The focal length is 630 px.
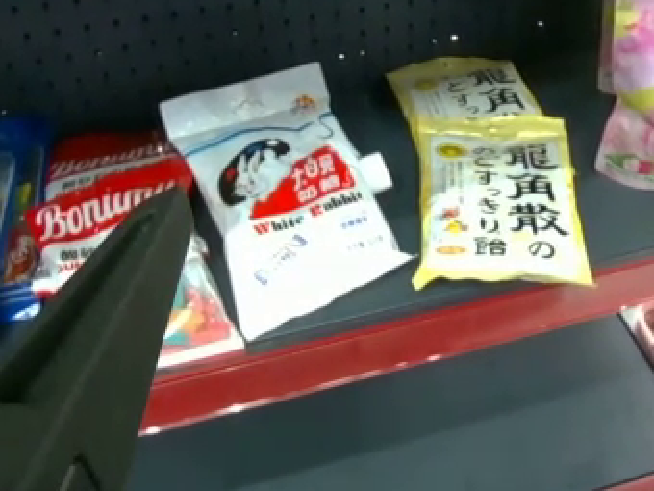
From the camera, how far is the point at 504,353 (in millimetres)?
852

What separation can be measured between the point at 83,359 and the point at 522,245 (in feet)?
1.357

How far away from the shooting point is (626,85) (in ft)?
1.567

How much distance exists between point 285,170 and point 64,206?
165 mm

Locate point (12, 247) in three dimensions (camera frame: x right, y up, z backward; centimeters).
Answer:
(-23.7, -0.1, -50.6)

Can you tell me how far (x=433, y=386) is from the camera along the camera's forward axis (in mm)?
833

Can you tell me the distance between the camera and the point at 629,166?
517 mm

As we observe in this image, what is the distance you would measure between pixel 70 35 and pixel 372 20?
0.875 feet

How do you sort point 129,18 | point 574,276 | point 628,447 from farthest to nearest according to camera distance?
point 628,447, point 129,18, point 574,276

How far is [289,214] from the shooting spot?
18.97 inches

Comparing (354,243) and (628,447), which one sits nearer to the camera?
(354,243)

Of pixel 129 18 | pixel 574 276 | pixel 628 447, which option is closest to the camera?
pixel 574 276

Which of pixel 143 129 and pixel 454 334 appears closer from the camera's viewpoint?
pixel 454 334

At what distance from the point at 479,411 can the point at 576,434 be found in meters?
0.124

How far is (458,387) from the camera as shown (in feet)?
2.717

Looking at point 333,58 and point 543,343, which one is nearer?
point 333,58

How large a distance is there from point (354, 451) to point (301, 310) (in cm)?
39.7

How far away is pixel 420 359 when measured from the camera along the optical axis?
476 millimetres

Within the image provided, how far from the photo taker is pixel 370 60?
63.3 centimetres

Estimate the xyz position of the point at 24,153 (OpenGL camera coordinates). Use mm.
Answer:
(-258, 80, -571)

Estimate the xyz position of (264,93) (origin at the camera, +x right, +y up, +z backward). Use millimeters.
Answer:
(-51, 129, -545)

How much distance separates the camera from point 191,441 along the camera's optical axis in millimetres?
812

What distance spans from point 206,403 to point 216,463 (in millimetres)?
379
